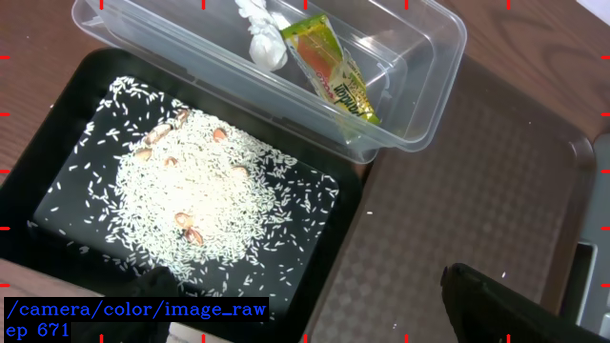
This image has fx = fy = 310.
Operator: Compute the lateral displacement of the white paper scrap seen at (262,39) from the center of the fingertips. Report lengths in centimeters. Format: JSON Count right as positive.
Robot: {"right_cm": -4.4}
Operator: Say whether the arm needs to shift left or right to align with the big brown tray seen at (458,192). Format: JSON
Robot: {"estimate": "right"}
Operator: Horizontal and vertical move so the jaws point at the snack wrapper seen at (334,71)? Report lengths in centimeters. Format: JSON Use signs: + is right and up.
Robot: {"right_cm": 2.8, "up_cm": 2.4}
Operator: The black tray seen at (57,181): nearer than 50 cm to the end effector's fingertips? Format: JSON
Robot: {"estimate": true}
